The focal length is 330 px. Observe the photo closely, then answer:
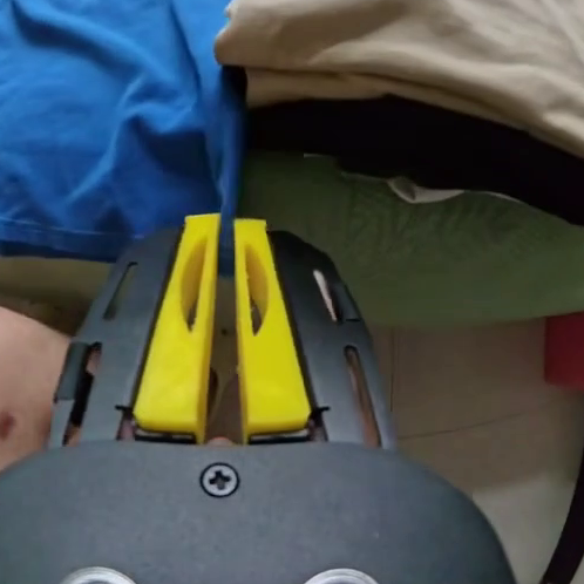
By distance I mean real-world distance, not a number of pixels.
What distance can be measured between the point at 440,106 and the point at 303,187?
9.5cm

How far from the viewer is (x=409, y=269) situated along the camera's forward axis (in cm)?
23.2

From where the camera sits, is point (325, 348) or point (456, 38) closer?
point (325, 348)

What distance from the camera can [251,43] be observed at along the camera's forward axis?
0.431 ft

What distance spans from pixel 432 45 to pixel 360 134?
5.9 cm

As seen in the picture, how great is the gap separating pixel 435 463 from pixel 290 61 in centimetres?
86.1

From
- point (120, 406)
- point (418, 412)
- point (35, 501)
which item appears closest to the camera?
point (35, 501)

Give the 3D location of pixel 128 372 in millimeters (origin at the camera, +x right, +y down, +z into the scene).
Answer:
(-35, 19, 66)

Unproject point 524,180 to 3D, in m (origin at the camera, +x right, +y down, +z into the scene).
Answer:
(0.138, -0.057, 0.160)

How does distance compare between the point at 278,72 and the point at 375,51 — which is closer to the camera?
the point at 375,51

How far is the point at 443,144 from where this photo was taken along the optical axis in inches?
6.08

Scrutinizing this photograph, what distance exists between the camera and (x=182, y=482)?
0.159 ft

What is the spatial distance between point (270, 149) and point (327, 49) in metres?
0.072

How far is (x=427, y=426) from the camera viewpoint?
2.365 feet

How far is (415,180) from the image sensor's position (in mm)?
180

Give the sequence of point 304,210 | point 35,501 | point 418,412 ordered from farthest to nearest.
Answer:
point 418,412, point 304,210, point 35,501

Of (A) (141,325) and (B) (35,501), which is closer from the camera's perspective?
(B) (35,501)

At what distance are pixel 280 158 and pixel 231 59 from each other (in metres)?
0.069

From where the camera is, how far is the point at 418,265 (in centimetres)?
23.1

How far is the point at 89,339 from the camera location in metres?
0.069

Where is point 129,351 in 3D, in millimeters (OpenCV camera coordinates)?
(-37, 15, 70)

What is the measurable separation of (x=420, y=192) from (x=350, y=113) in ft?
0.215

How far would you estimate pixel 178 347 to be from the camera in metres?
0.074
